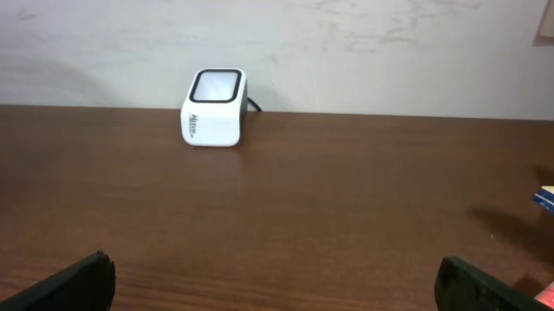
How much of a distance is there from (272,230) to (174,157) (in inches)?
8.44

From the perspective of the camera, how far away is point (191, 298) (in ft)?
0.945

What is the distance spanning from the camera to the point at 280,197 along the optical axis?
40.6 centimetres

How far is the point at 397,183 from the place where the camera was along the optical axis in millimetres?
428

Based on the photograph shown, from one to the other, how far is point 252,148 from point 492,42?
42.7 centimetres

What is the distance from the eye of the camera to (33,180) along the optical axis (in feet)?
1.473

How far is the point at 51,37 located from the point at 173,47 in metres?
0.238

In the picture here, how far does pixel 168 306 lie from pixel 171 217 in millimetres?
116

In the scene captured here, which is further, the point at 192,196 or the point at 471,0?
the point at 471,0

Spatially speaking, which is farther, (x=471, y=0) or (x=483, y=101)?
(x=483, y=101)

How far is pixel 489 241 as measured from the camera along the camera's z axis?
0.339 m

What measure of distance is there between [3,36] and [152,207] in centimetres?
52.6

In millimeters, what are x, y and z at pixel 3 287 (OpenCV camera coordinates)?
(-246, 119, 299)

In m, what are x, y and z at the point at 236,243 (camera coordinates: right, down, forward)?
(-0.041, 0.089, 0.343)

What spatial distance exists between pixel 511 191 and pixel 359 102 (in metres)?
0.285

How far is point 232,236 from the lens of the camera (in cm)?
35.2

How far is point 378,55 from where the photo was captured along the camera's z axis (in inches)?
22.56

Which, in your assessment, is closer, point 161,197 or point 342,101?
point 161,197

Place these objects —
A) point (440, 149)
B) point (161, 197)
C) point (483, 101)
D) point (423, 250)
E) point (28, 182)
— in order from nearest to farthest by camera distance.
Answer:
1. point (423, 250)
2. point (161, 197)
3. point (28, 182)
4. point (440, 149)
5. point (483, 101)

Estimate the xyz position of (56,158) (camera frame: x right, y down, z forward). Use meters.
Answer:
(-0.331, 0.005, 0.497)

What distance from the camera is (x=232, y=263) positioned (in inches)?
12.55

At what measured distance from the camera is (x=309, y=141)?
0.530 m

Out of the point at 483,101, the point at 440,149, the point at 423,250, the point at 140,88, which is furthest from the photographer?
the point at 140,88
